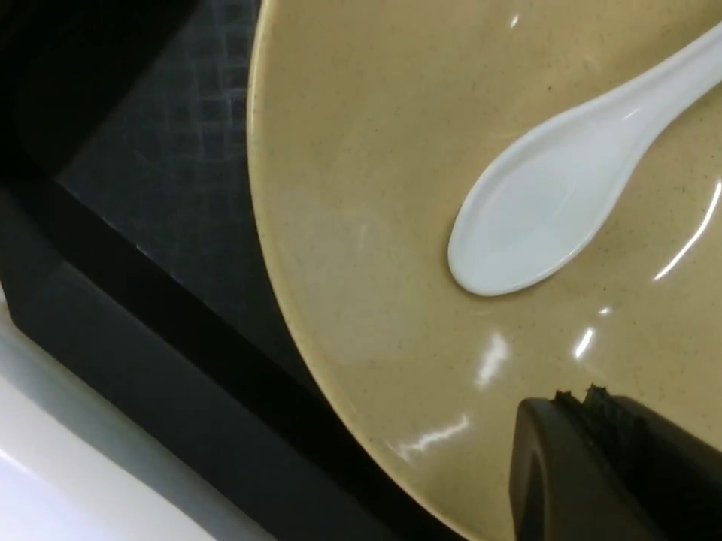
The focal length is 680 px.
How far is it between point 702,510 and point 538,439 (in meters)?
0.024

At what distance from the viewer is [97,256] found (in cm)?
20.4

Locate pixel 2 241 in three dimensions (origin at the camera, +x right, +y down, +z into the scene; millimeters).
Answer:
(-103, -8, 192)

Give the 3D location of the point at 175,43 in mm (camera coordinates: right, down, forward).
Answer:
(-60, -74, 220)

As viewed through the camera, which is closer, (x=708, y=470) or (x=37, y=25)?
(x=708, y=470)

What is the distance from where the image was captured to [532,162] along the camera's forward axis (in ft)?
0.713

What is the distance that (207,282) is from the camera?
0.225 m

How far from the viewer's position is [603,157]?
0.218m

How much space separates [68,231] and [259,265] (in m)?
0.062

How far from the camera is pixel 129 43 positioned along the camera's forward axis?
0.715 feet

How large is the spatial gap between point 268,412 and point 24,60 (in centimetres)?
13.6

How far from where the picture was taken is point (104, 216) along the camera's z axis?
8.62 inches

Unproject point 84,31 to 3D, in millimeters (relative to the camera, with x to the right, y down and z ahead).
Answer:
(-89, -77, 216)

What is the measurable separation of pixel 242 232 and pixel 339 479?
87 mm

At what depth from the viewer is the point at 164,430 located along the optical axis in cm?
20.1

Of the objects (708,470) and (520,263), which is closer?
(708,470)

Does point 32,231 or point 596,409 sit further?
point 32,231

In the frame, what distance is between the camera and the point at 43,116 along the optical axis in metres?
0.214

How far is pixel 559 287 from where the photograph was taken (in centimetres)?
23.0

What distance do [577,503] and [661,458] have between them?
19 mm

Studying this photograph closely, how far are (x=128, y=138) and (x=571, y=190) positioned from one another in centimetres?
14.4
